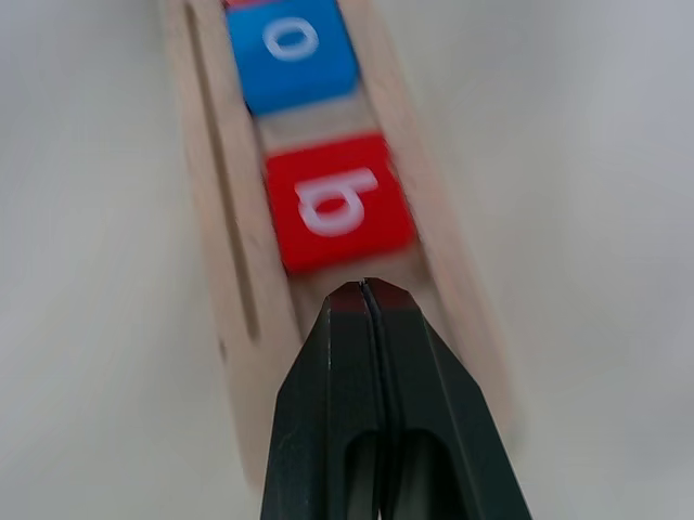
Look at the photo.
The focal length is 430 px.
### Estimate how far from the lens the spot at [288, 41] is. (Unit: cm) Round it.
11 cm

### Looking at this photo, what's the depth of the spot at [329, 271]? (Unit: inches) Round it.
4 in

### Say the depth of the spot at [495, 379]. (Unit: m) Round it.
0.09 m

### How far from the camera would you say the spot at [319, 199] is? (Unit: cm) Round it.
10 cm

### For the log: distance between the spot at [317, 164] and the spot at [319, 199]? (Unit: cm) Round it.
1 cm

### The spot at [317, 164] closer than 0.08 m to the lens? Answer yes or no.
no

